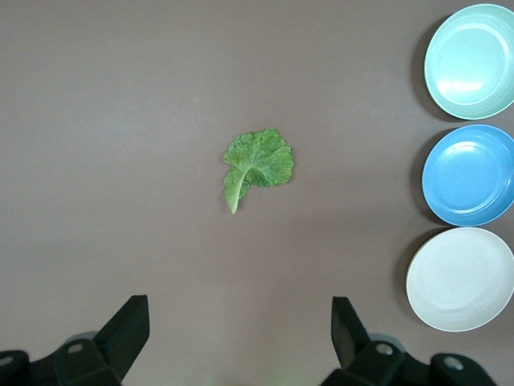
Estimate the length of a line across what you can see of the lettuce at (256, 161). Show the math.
True size: about 14.2 cm
Opposite edges: (223, 181), (287, 144)
Apparent size = sqrt((287 - 223)^2 + (181 - 144)^2) = 74 px
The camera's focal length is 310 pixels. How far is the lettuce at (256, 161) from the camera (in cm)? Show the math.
Depth = focal length * true size / apparent size = 310 * 14.2 / 74 = 59.5 cm
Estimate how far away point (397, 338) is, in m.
0.675
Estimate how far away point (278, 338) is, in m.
0.670
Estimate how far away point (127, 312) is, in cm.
13.1
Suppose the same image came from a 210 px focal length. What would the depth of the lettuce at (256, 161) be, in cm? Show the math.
Depth = focal length * true size / apparent size = 210 * 14.2 / 74 = 40.3 cm
